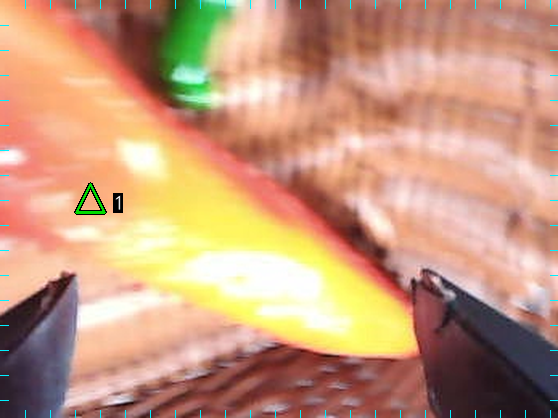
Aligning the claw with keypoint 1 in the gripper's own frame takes 1.0 inches left and 0.8 inches up.
